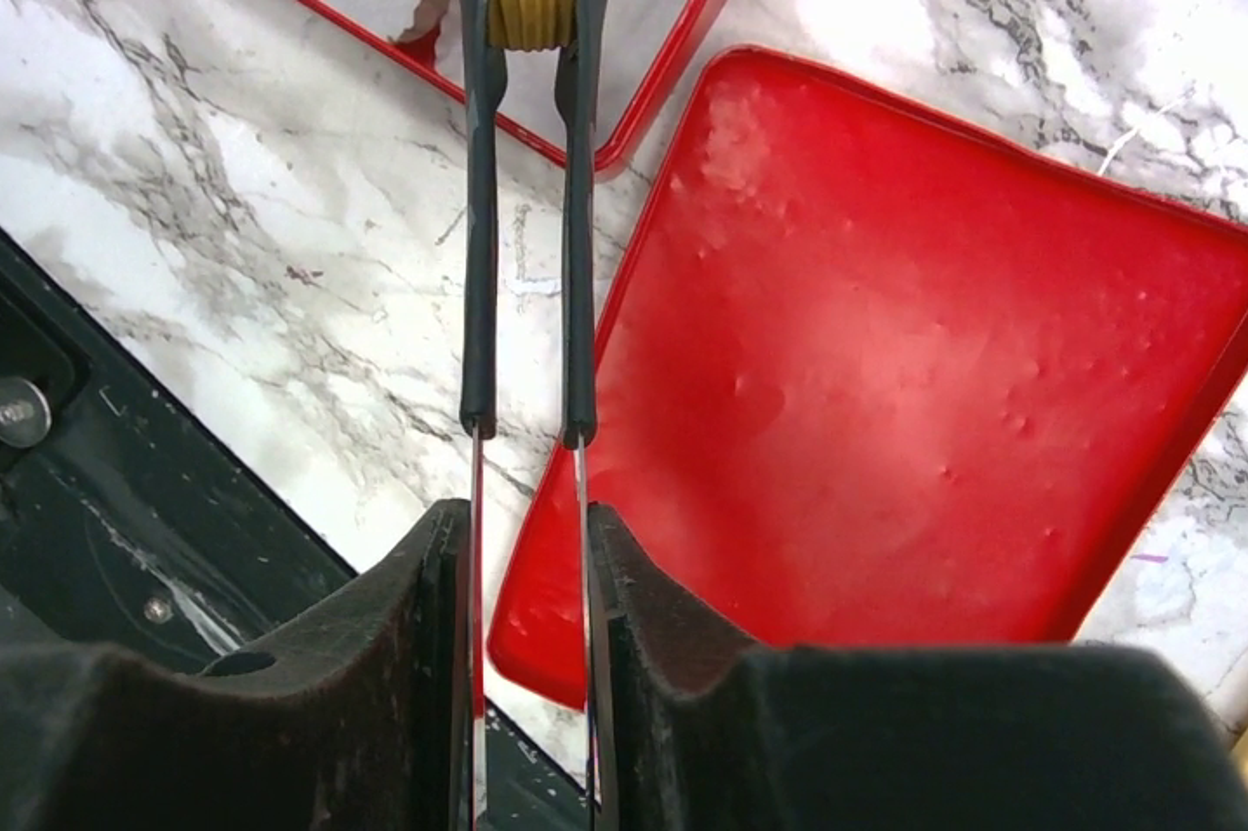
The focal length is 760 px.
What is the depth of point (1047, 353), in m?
0.258
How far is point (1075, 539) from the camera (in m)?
0.272
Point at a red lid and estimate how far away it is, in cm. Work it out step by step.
Position in the image: (934, 334)
Opposite edges: (615, 285), (1162, 495)
Apparent span = sqrt((1162 - 615)**2 + (495 - 285)**2) = 586 px
Actual span ~ 20.3 cm
Distance from the camera = focal length * actual span / apparent span = 760 * 20.3 / 586 = 26.3 cm
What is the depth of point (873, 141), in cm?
24.8
